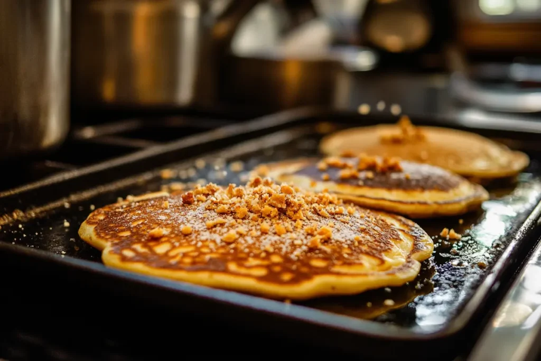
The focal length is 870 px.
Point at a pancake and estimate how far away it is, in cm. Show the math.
Location: (260, 242)
Endpoints: (79, 231), (430, 252)
Size in the image = sqrt((430 - 79)^2 + (252 - 231)^2) = 352 px
True size ≈ 12.5 cm
Depth = focal length * true size / size in the image = 870 * 12.5 / 352 = 30.9 cm
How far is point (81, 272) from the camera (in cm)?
26.6
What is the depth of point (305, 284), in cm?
27.9
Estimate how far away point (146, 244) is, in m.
0.30
